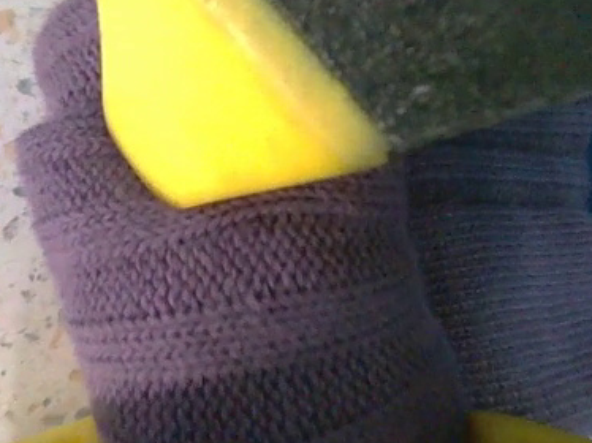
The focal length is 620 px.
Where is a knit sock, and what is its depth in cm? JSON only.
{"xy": [263, 350], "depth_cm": 6.7}
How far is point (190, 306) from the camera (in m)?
0.068
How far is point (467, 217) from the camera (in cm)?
10.2
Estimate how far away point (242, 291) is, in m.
0.067
